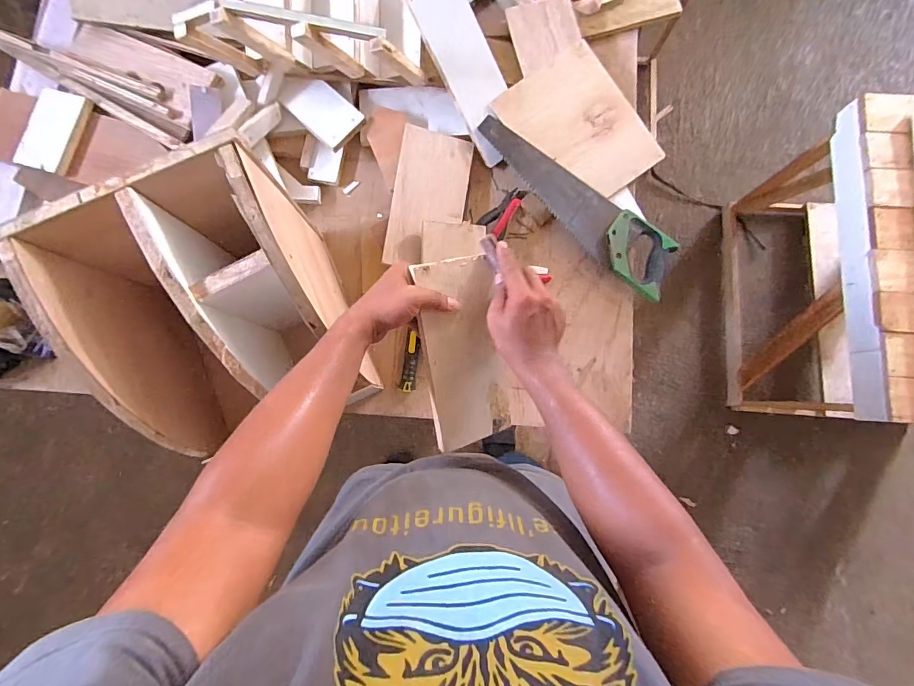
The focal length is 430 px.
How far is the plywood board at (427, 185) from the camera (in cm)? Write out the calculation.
Edges: (437, 132), (416, 263)
Real size ≈ 23.7 cm
Size in pixels = √((437 − 416)² + (263 − 132)²) = 133 px
Depth = focal length × real size / size in pixels = 430 × 23.7 / 133 = 76.6 cm
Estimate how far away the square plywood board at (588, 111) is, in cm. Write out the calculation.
Edges: (533, 71), (620, 190)
Real size ≈ 27.3 cm
Size in pixels = √((620 − 533)² + (190 − 71)²) = 147 px
Depth = focal length × real size / size in pixels = 430 × 27.3 / 147 = 79.9 cm
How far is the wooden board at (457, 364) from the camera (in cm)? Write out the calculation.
Edges: (447, 258), (478, 441)
Real size ≈ 24.3 cm
Size in pixels = √((478 − 447)² + (441 − 258)²) = 186 px
Depth = focal length × real size / size in pixels = 430 × 24.3 / 186 = 56.2 cm
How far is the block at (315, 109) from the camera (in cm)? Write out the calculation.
Edges: (285, 79), (352, 137)
Real size ≈ 16.4 cm
Size in pixels = √((352 − 285)² + (137 − 79)²) = 89 px
Depth = focal length × real size / size in pixels = 430 × 16.4 / 89 = 79.2 cm
